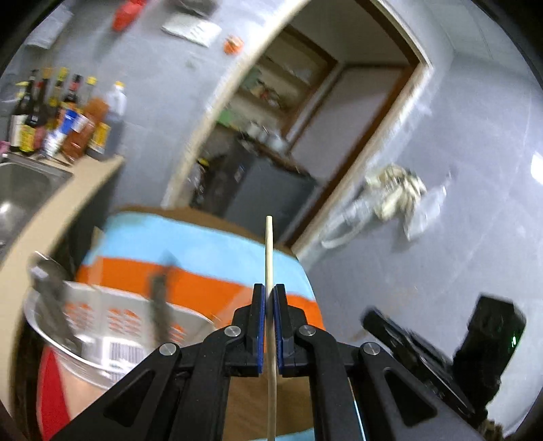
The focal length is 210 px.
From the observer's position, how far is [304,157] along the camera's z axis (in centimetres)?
162.9

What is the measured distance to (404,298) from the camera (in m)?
0.69

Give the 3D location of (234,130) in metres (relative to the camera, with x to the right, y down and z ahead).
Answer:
(-0.321, -1.012, 1.794)

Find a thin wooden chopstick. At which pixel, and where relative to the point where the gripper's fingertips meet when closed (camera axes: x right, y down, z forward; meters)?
(268, 251), offset (0.001, -0.025, 0.010)

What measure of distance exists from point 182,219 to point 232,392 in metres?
0.40

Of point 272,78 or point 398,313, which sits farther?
point 272,78

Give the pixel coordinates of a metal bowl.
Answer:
(64, 343)

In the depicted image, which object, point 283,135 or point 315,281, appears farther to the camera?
point 283,135

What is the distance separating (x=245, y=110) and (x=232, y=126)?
0.729 ft

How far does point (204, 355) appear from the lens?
0.200ft

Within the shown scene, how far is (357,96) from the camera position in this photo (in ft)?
4.05

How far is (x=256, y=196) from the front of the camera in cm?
124.8

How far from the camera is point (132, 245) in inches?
13.08

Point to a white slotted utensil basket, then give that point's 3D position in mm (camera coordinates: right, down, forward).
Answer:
[115, 315], at (-162, 84, 167)

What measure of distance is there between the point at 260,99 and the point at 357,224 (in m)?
1.57

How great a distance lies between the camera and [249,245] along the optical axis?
21.57 inches

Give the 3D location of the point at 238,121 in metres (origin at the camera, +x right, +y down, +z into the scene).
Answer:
(-0.287, -1.087, 1.751)

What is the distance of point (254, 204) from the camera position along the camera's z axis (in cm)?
128.1

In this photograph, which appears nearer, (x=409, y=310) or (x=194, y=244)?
(x=194, y=244)

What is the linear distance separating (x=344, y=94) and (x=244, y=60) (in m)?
1.28
